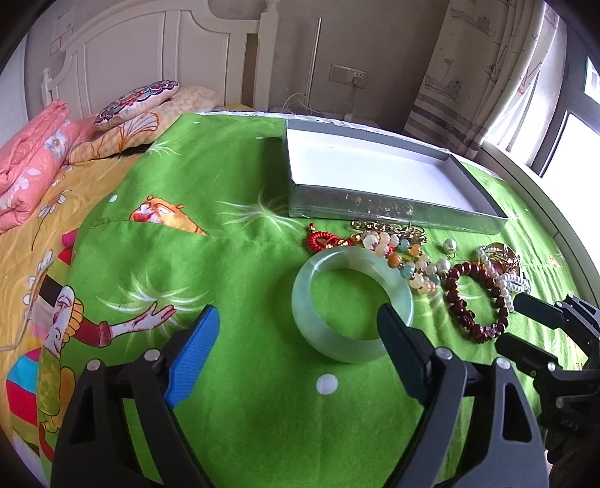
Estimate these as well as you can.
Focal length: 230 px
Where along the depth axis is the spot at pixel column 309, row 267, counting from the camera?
14.3 centimeters, roughly.
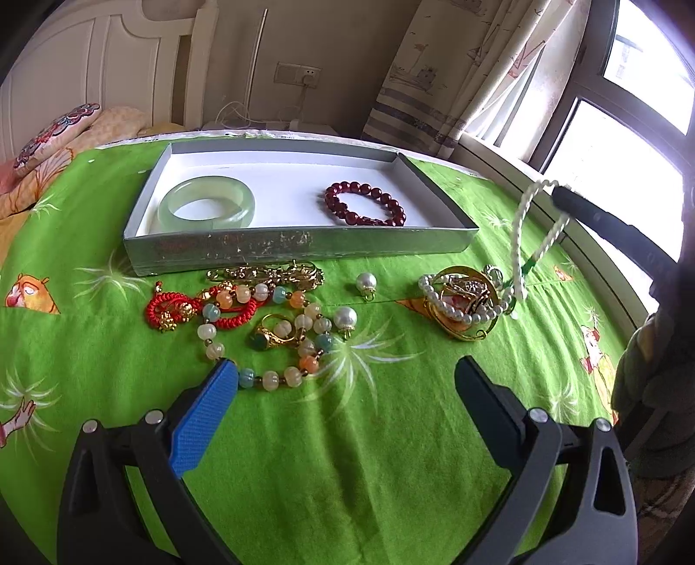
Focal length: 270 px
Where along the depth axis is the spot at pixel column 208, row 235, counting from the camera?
13.9 centimeters, roughly.
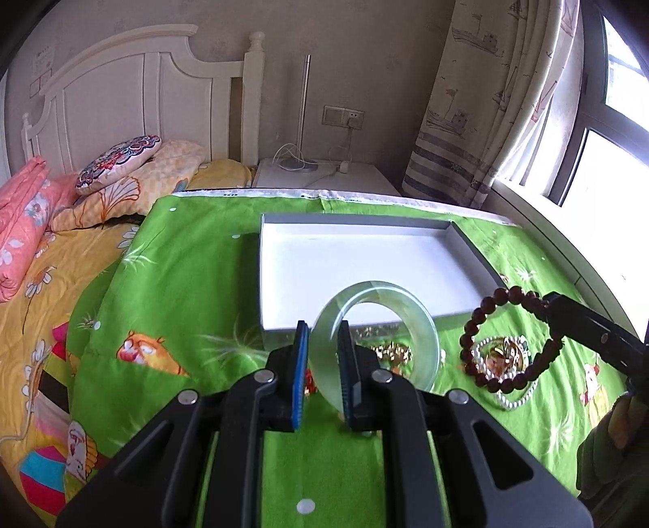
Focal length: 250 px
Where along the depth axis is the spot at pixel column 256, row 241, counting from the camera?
30.2 centimeters, roughly.
